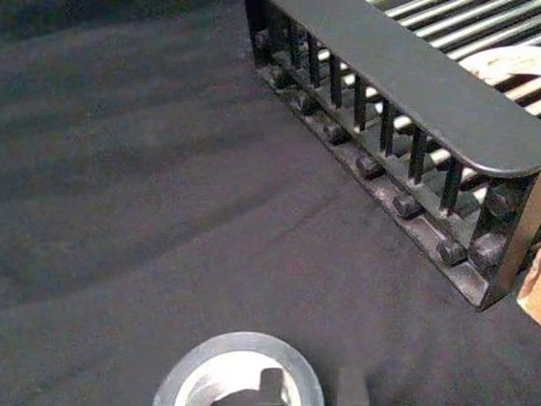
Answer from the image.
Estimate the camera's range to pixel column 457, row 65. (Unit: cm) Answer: 17.3 cm
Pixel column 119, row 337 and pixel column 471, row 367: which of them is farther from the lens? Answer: Pixel column 119, row 337
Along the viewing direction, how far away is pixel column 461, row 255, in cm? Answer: 20.9 cm
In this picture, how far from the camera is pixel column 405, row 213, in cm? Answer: 23.0 cm
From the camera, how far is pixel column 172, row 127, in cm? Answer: 31.7 cm
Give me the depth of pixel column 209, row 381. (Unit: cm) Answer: 18.2 cm
